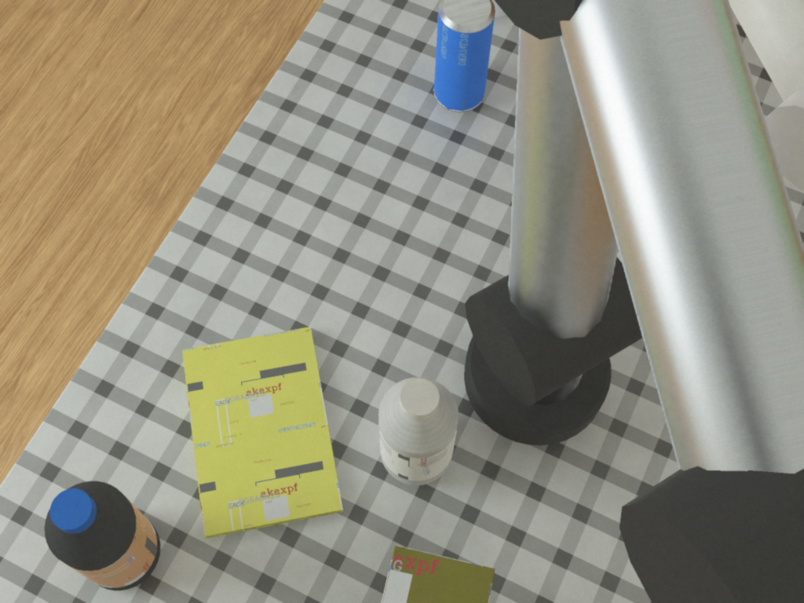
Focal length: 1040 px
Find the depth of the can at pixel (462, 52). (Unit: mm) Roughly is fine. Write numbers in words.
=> Nine hundred eighty-one millimetres.
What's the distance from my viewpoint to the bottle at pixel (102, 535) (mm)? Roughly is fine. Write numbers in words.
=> Seven hundred sixty-six millimetres.
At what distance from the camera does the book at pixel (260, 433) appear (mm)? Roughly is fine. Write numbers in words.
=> Nine hundred eighteen millimetres.
